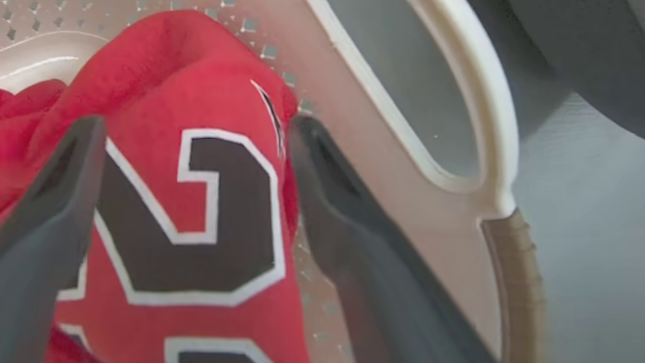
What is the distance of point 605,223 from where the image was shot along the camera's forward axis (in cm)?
45.2

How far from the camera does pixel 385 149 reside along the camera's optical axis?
168 mm

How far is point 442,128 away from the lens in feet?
1.209

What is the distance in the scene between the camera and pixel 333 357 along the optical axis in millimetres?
190

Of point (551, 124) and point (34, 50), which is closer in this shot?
point (34, 50)

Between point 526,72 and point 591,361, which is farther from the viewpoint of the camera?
point 591,361

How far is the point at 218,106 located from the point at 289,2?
0.054 m

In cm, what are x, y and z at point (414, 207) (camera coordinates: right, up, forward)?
(2.9, -0.8, 17.2)

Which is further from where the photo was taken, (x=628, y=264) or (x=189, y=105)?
(x=628, y=264)

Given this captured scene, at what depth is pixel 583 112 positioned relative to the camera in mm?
434

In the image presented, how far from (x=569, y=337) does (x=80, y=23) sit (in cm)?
40.9

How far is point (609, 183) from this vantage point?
0.455m

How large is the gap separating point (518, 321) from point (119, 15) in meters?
0.183

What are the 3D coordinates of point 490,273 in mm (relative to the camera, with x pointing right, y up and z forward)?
(48, -26, 162)

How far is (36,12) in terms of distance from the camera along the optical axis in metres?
0.184

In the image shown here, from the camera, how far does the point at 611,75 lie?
320mm

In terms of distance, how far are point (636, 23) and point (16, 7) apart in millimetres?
305

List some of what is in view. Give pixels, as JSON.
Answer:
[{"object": "clothing", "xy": [165, 70]}, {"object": "handle", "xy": [447, 51]}]
